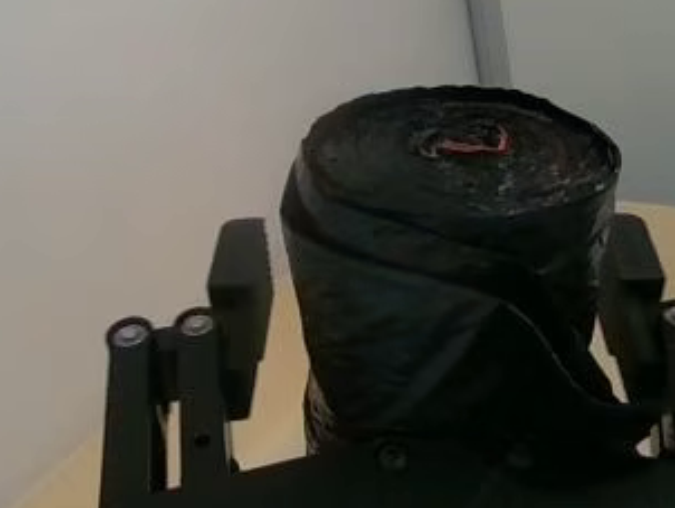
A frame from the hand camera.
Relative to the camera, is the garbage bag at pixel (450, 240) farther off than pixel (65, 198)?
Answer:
no
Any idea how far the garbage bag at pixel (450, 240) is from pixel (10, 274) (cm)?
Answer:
Looks like 38.0 centimetres.
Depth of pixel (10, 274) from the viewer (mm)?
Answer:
Estimated at 455 millimetres.
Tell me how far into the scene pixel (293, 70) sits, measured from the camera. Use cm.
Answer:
Around 60.1 centimetres.
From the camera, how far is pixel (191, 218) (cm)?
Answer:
Its depth is about 54.6 centimetres.
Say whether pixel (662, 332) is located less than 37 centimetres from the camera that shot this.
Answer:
yes
